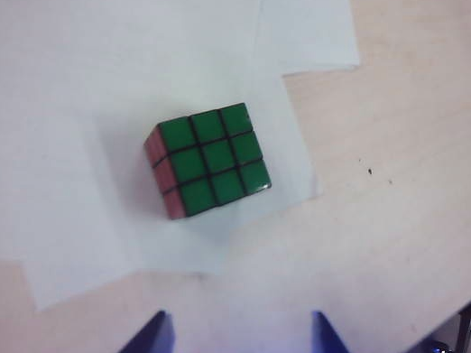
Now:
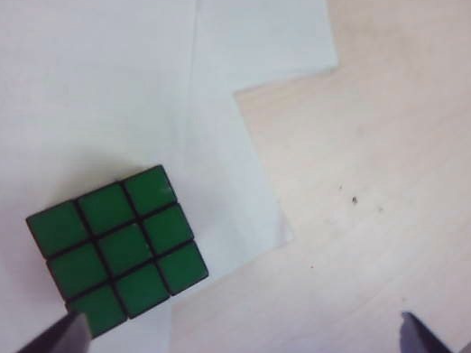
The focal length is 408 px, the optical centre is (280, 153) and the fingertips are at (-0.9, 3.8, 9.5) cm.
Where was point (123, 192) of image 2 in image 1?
[219, 117]
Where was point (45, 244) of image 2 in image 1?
[168, 142]
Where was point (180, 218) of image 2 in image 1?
[254, 142]
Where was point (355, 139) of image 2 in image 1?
[372, 123]
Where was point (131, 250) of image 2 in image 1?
[222, 158]
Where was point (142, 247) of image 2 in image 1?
[229, 157]
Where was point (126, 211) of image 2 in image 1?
[220, 130]
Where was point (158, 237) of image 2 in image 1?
[240, 152]
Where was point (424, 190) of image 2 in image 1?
[425, 170]
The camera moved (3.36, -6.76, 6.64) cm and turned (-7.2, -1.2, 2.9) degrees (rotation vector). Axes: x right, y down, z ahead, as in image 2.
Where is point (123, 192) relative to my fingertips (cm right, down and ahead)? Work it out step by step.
Match in image 1: (219, 117)
Lens distortion: small
Corrected for the turn = (219, 117) rotated by (7.2, 1.2, -2.9) degrees = (224, 68)
Shift in y = 68 - 192 = -124 px
Pixels from centre = 68 - 153 = -85 px
Depth = (focal length · move down - pixels from centre · move ahead) / shift = (408 · (-6.76) - (-85) · 6.64) / (-124) = (-2758.08 - (-564.4)) / (-124) = -2193.68 / (-124) = 17.7 cm
Right of the camera = (x - centre x) · depth / focal length = (123 - 280) · 17.7 / 408 = -6.8 cm
Down from the camera = (y - centre y) · depth / focal length = (192 - 153) · 17.7 / 408 = 1.7 cm
From the fingertips = (right, down, depth) - fingertips = (-6.8, 1.7, 17.7) - (-0.9, 3.8, 9.5) = (-5.9, -2.1, 8.2) cm
Between the fingers? no
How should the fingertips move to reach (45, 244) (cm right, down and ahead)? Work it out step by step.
Match in image 1: (168, 142)
Lens distortion: small
Corrected for the turn = (168, 142) rotated by (7.2, 1.2, -2.9) degrees = (174, 96)
Shift in y = 96 - 244 = -148 px
Pixels from centre = 96 - 153 = -57 px
Depth = (focal length · move down - pixels from centre · move ahead) / shift = (408 · (-6.76) - (-57) · 6.64) / (-148) = (-2758.08 - (-378.48)) / (-148) = -2379.6 / (-148) = 16.1 cm
Right of the camera = (x - centre x) · depth / focal length = (45 - 280) · 16.1 / 408 = -9.3 cm
Down from the camera = (y - centre y) · depth / focal length = (244 - 153) · 16.1 / 408 = 3.6 cm
From the fingertips = (right, down, depth) - fingertips = (-9.3, 3.6, 16.1) - (-0.9, 3.8, 9.5) = (-8.4, -0.2, 6.6) cm
Between the fingers? no
